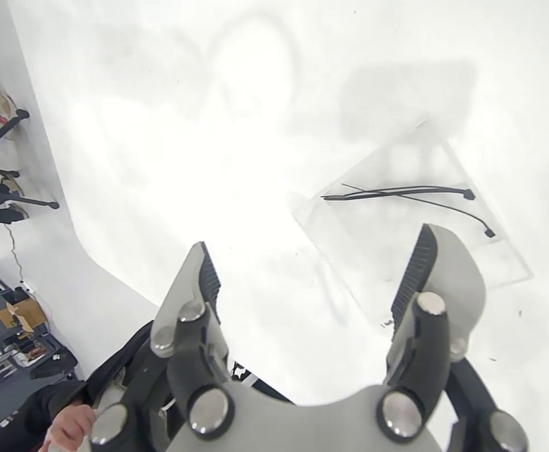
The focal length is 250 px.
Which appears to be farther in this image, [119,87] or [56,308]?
[56,308]

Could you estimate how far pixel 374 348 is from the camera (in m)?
0.211

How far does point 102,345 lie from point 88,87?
12.037ft

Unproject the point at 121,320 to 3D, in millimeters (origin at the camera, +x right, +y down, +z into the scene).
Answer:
(-1431, 911, 2588)

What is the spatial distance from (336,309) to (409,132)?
0.154 metres

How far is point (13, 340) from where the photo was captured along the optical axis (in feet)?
13.040

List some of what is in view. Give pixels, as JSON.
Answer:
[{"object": "clear plastic sheet", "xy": [494, 264]}]

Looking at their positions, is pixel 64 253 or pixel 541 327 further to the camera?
pixel 64 253

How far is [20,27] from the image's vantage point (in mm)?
308

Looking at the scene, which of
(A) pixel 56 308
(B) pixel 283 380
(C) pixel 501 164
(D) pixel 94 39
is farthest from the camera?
(A) pixel 56 308

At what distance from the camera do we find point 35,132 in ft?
6.436

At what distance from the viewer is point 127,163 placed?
0.303 m

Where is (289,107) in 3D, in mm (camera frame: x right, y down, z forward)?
(12, -83, 179)

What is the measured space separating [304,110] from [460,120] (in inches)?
3.73

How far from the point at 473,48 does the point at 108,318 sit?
3.281 meters

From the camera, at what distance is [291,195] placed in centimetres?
20.3

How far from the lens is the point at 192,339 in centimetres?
7.9

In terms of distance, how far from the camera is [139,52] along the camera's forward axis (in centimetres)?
23.4
